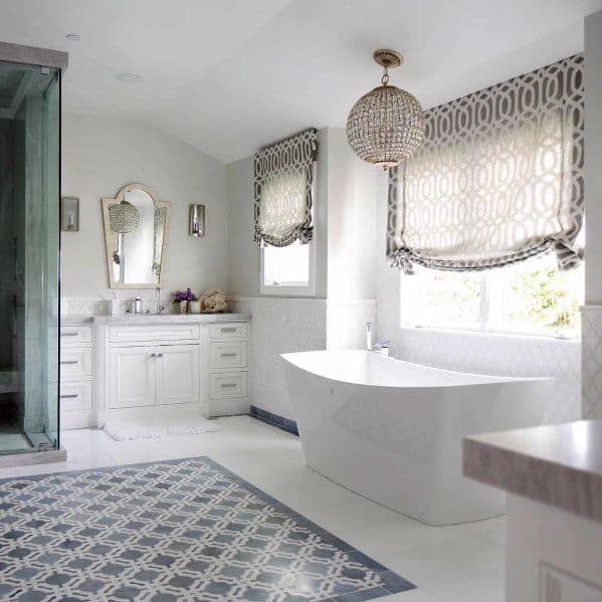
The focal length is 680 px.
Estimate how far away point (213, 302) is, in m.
6.434
